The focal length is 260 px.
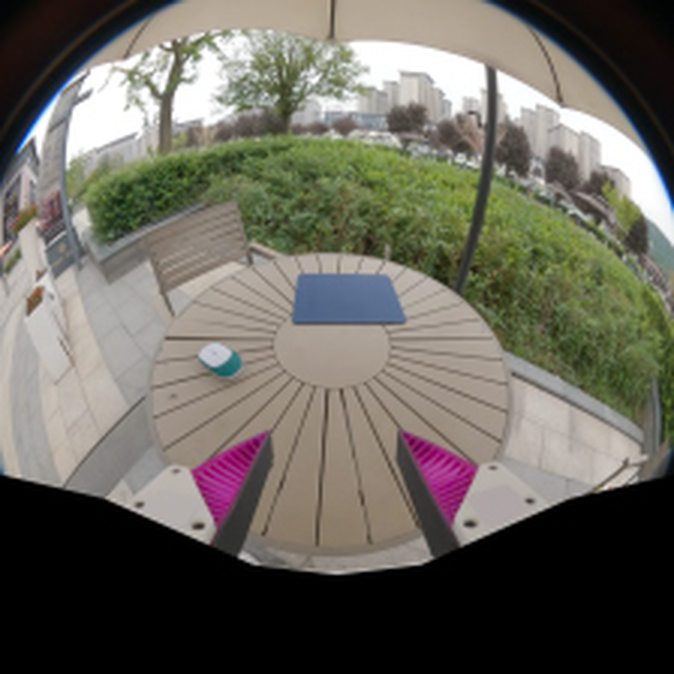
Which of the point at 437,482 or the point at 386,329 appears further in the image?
the point at 386,329

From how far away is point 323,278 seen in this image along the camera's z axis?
69.3cm

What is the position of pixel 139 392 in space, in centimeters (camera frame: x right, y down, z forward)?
(-115.3, 33.1, 118.4)

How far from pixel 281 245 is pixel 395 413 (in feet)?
7.21

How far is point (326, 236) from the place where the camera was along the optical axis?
2.03m

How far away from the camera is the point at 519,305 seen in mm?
1481

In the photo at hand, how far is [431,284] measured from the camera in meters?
0.71

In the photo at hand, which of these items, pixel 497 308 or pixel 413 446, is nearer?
pixel 413 446

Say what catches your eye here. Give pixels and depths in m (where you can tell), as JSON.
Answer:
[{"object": "big thick green hedge", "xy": [362, 197], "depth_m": 1.810}, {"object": "wooden bench", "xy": [188, 248], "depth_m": 0.945}, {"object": "paved terrace", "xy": [76, 407]}, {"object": "thin tree trunk", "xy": [482, 182], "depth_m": 0.728}, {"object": "hedge you get leafy trees", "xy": [287, 67]}, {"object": "white planter", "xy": [43, 326]}]

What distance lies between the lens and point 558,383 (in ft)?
4.42

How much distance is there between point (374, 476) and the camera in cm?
33.0

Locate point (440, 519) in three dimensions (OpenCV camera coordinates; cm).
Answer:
(3.6, 6.4, 7.0)

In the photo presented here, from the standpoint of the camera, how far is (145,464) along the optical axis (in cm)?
90.1

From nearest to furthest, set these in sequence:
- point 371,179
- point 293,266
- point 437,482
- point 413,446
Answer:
point 437,482 < point 413,446 < point 293,266 < point 371,179

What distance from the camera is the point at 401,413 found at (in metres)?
0.41

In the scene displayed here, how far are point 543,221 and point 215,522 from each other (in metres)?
2.29

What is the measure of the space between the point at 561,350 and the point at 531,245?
0.79 m

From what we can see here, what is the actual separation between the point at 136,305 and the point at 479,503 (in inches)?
97.30
